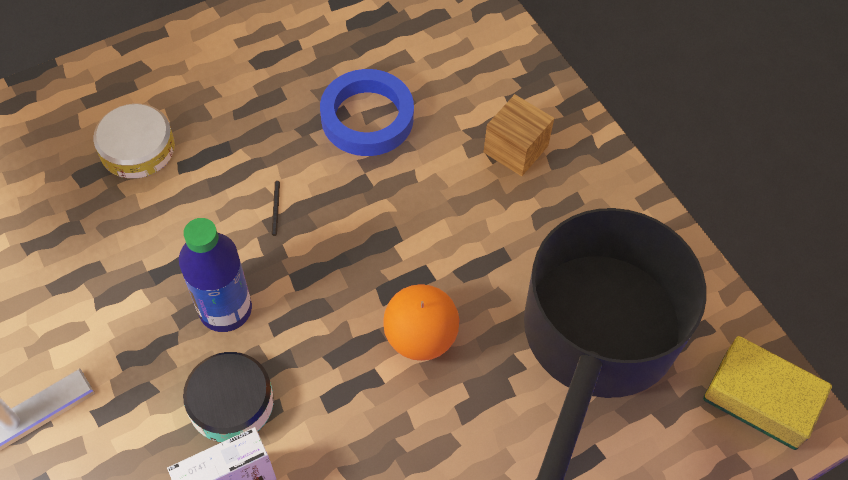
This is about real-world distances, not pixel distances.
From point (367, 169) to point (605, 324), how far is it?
32.0 cm

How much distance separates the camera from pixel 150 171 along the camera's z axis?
1.149 m

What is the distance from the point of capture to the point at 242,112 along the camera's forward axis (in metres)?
1.205

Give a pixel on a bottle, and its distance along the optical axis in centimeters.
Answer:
(214, 277), 96.7 centimeters

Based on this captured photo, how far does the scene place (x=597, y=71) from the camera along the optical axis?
2182 mm

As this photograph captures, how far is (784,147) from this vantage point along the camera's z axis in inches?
82.41

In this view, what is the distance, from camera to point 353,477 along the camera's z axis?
990 millimetres

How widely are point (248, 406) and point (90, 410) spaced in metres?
0.166

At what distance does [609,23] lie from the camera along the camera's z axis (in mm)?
2250

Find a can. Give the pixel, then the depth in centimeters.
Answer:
[228, 395], 99.2 centimeters

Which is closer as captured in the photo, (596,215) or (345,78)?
(596,215)

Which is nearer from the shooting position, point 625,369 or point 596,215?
point 625,369

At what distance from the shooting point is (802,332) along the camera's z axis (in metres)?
1.885

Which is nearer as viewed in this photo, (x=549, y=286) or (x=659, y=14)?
(x=549, y=286)

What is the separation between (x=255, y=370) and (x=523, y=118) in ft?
1.332

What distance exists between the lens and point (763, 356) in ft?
3.352

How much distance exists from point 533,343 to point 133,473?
41.4cm

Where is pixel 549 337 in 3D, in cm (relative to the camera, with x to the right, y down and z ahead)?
(12.1, 9.4, 98.8)

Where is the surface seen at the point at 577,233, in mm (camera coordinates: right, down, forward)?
(159, -7, 1063)
